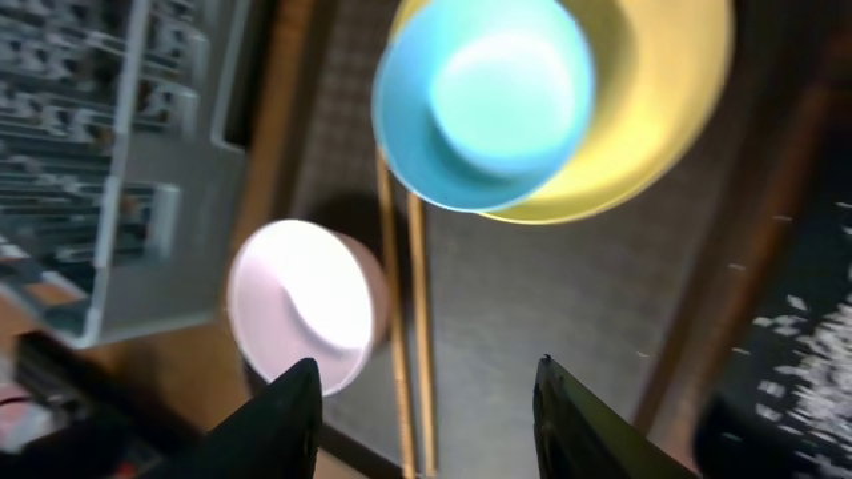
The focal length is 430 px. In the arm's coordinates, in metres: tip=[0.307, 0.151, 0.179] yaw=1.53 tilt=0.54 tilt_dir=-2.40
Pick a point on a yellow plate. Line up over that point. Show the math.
Yellow plate: at (660, 40)
Where the gripper would land: (542, 278)
Error right in the picture ~ 0.061 m
Error up in the picture ~ 0.135 m
Picture right, in the arm's axes = (cos(yaw), sin(yaw)) = (cos(1.53), sin(1.53)) = (0.041, 0.999)
Picture up, in the arm's axes = (-sin(yaw), cos(yaw)) = (-0.999, 0.041)
Move = error right * picture right + error up * picture up = 0.061 * (0.041, 0.999) + 0.135 * (-0.999, 0.041) = (-0.132, 0.066) m
Goal = tip + move = (0.307, 0.151) + (-0.132, 0.066) = (0.175, 0.217) m
Length of the move = sqrt((-0.132)**2 + 0.066**2) = 0.148 m
Lined up before moving (within 0.02 m)? 0.148 >= 0.02, so no
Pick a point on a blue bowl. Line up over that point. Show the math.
Blue bowl: at (483, 87)
Where the gripper would land: (542, 278)
Error right in the picture ~ -0.037 m
Error up in the picture ~ 0.120 m
Picture right, in the arm's axes = (cos(yaw), sin(yaw)) = (cos(1.53), sin(1.53)) = (0.041, 0.999)
Picture up, in the arm's axes = (-sin(yaw), cos(yaw)) = (-0.999, 0.041)
Move = error right * picture right + error up * picture up = -0.037 * (0.041, 0.999) + 0.120 * (-0.999, 0.041) = (-0.121, -0.032) m
Goal = tip + move = (0.307, 0.151) + (-0.121, -0.032) = (0.186, 0.119) m
Length of the move = sqrt((-0.121)**2 + (-0.032)**2) = 0.125 m
Lined up before moving (within 0.02 m)? 0.125 >= 0.02, so no
